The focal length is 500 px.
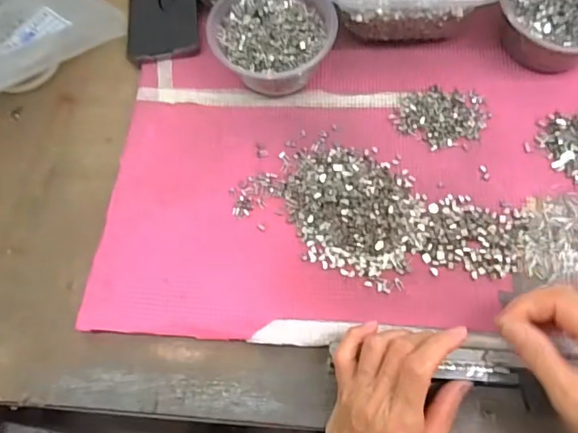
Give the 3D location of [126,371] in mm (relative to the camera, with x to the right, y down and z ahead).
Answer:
(-128, 123, 408)

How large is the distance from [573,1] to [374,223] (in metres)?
0.301

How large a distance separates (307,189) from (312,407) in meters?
0.177

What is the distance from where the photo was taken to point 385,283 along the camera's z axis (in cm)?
40.0

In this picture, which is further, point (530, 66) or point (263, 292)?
point (530, 66)

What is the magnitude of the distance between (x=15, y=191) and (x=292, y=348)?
0.294 m

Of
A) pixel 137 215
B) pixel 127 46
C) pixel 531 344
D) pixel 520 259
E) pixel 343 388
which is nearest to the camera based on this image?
pixel 531 344

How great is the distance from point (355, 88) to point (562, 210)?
221 millimetres

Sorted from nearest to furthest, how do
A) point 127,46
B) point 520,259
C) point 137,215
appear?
point 520,259, point 137,215, point 127,46

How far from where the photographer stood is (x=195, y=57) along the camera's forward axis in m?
0.505

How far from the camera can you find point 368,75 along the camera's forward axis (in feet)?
1.612

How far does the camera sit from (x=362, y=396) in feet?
1.096

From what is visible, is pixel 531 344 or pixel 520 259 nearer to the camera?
pixel 531 344

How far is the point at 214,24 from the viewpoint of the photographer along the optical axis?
45.3 centimetres

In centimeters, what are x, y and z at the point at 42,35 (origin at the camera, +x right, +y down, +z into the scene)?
(-24.1, -17.9, 50.0)

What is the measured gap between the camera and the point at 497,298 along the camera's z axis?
1.274ft

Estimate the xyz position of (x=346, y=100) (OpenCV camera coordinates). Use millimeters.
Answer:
(57, -112, 473)

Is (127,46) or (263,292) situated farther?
(127,46)

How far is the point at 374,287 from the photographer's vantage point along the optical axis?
0.400m

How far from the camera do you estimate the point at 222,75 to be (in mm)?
495

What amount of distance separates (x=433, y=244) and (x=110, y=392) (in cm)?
28.6

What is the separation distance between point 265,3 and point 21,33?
24.1 centimetres

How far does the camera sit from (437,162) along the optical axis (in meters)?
0.439
